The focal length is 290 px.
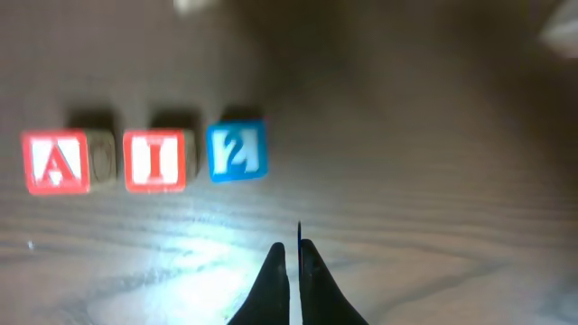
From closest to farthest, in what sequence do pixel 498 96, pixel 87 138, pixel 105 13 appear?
pixel 87 138, pixel 105 13, pixel 498 96

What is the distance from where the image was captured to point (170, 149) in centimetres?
15.1

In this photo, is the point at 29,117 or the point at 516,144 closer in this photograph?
the point at 29,117

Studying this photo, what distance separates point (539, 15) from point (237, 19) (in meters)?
0.203

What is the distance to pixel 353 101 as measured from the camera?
19.0cm

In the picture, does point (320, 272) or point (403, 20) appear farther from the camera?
point (403, 20)

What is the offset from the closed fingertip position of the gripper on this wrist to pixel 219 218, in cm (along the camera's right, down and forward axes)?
(-4.3, 0.2, 9.2)

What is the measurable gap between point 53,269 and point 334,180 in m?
0.184

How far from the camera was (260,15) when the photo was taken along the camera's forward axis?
0.179m

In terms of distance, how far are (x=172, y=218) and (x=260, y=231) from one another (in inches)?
2.22

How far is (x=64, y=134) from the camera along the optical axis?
0.146 meters

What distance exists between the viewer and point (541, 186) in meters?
0.209

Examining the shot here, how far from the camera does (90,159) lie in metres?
0.150

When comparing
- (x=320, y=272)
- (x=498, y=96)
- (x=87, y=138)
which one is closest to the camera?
(x=320, y=272)

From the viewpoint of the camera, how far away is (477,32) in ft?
0.637

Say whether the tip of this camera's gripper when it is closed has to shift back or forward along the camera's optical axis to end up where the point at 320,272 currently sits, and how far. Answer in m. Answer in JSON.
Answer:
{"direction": "back", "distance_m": 0.023}

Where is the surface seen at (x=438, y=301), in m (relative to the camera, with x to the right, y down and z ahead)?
(0.109, 0.101, 0.208)

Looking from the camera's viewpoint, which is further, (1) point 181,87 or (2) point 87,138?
(1) point 181,87

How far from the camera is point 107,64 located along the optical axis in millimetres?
173

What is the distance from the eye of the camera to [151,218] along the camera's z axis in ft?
0.600

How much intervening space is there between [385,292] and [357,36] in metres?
0.174

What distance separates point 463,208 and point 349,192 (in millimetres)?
84

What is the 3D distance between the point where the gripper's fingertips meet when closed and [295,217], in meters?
0.098

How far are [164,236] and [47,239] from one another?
0.229ft

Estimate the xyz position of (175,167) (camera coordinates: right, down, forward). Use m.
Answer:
(-0.057, 0.003, 0.152)

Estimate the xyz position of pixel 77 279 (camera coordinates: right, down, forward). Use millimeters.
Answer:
(-131, 74, 181)

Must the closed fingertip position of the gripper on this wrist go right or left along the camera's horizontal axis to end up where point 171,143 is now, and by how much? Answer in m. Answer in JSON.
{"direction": "left", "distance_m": 0.059}
